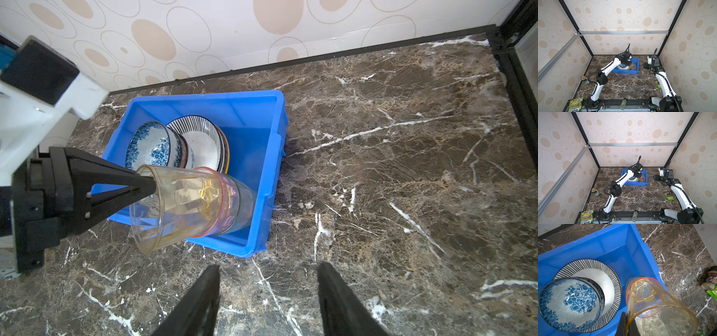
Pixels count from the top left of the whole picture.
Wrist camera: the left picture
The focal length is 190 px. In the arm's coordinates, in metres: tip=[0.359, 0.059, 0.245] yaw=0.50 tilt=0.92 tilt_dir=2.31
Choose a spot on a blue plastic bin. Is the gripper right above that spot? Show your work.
Blue plastic bin: pixel (256, 122)
Where the gripper would land: (310, 260)
Error right in the image ≈ -0.086 m
Error up in the image ≈ 0.244 m
Image right, in the arm's axes = (cos(yaw), sin(yaw)) = (cos(0.50), sin(0.50)) = (0.878, 0.479)
Image up, in the arm's axes = (-sin(yaw), cos(yaw)) = (-0.479, 0.878)
Move = error right × image right + error up × image up = -0.086 × (0.878, 0.479) + 0.244 × (-0.479, 0.878) = (-0.192, 0.173) m
Goal = tip + move = (0.359, 0.059) + (-0.192, 0.173) = (0.167, 0.232) m
Distance to move = √((-0.192)² + 0.173²) = 0.258 m
Lined up (within 0.02 m)? 0.258 ≥ 0.02, so no
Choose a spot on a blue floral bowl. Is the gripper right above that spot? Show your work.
Blue floral bowl: pixel (150, 146)
Where the gripper would land: (310, 260)
Error right in the image ≈ -0.278 m
Error up in the image ≈ 0.190 m
Image right, in the arm's axes = (cos(yaw), sin(yaw)) = (cos(0.50), sin(0.50)) = (0.878, 0.479)
Image up, in the arm's axes = (-sin(yaw), cos(yaw)) = (-0.479, 0.878)
Move = error right × image right + error up × image up = -0.278 × (0.878, 0.479) + 0.190 × (-0.479, 0.878) = (-0.335, 0.034) m
Goal = tip + move = (0.359, 0.059) + (-0.335, 0.034) = (0.024, 0.093) m
Distance to move = √((-0.335)² + 0.034²) = 0.337 m
Lined up (within 0.02 m)? 0.337 ≥ 0.02, so no
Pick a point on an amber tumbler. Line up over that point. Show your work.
Amber tumbler: pixel (174, 203)
Where the gripper would land: (310, 260)
Error right in the image ≈ -0.105 m
Error up in the image ≈ 0.050 m
Image right, in the arm's axes = (cos(yaw), sin(yaw)) = (cos(0.50), sin(0.50)) = (0.878, 0.479)
Image up, in the arm's axes = (-sin(yaw), cos(yaw)) = (-0.479, 0.878)
Move = error right × image right + error up × image up = -0.105 × (0.878, 0.479) + 0.050 × (-0.479, 0.878) = (-0.116, -0.006) m
Goal = tip + move = (0.359, 0.059) + (-0.116, -0.006) = (0.243, 0.053) m
Distance to move = √((-0.116)² + (-0.006)²) = 0.116 m
Already lined up (within 0.02 m)? 0.116 ≥ 0.02, so no
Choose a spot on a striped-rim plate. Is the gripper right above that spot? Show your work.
Striped-rim plate: pixel (204, 139)
Where the gripper would land: (310, 260)
Error right in the image ≈ -0.198 m
Error up in the image ≈ 0.220 m
Image right, in the arm's axes = (cos(yaw), sin(yaw)) = (cos(0.50), sin(0.50)) = (0.878, 0.479)
Image up, in the arm's axes = (-sin(yaw), cos(yaw)) = (-0.479, 0.878)
Move = error right × image right + error up × image up = -0.198 × (0.878, 0.479) + 0.220 × (-0.479, 0.878) = (-0.279, 0.098) m
Goal = tip + move = (0.359, 0.059) + (-0.279, 0.098) = (0.080, 0.157) m
Distance to move = √((-0.279)² + 0.098²) = 0.296 m
Lined up (within 0.02 m)? 0.296 ≥ 0.02, so no
